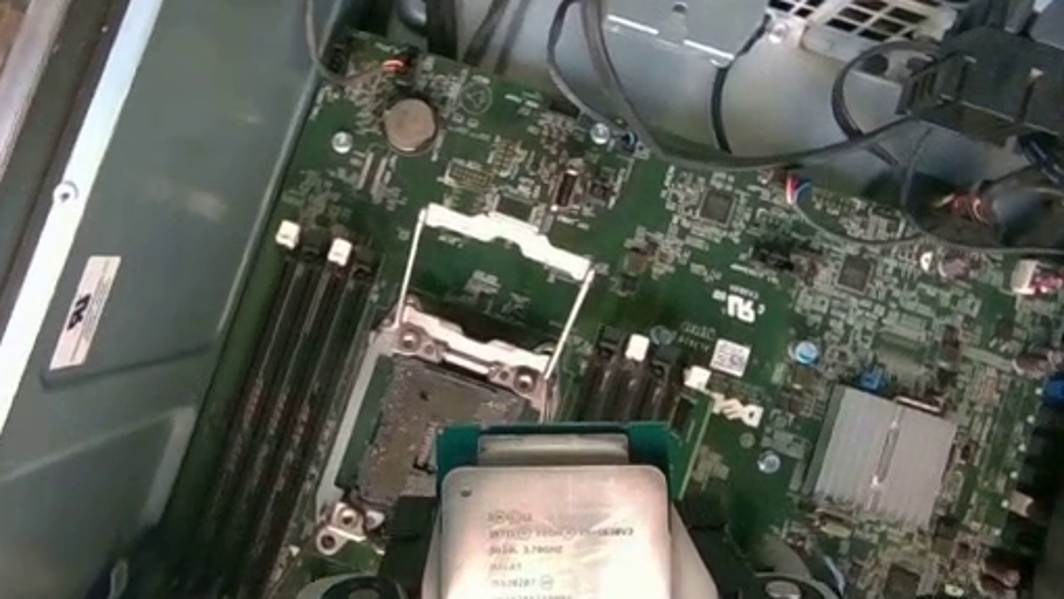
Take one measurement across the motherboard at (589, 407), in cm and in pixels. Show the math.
Actual size ≈ 30.6 cm
Opposite edges: (239, 300), (1009, 537)
Size in pixels = √((1009 − 239)² + (537 − 300)²) = 806 px
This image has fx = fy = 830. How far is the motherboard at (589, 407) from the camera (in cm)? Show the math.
Distance = focal length × actual size ÷ size in pixels = 830 × 30.6 ÷ 806 = 31.5 cm
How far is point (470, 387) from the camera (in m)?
0.31
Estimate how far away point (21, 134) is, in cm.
17.4
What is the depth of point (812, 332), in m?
0.32
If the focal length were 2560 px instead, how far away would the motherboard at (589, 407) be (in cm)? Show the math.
Distance = focal length × actual size ÷ size in pixels = 2560 × 30.6 ÷ 806 = 97.2 cm
